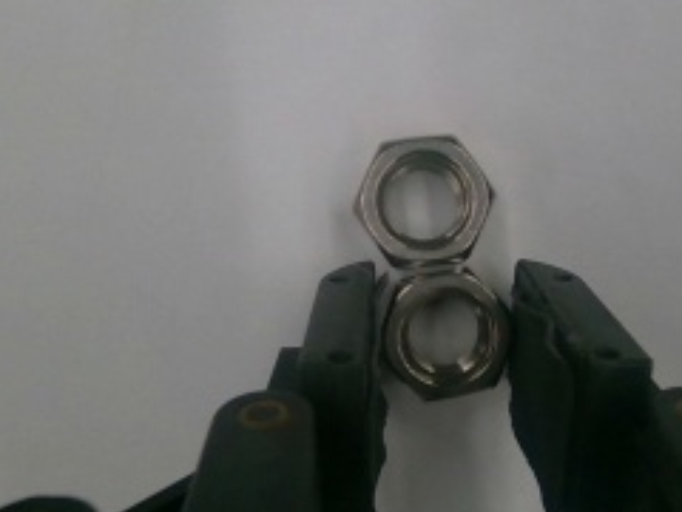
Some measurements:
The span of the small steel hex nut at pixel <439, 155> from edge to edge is 0.8 inches.
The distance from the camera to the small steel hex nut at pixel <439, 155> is 3.6 inches.
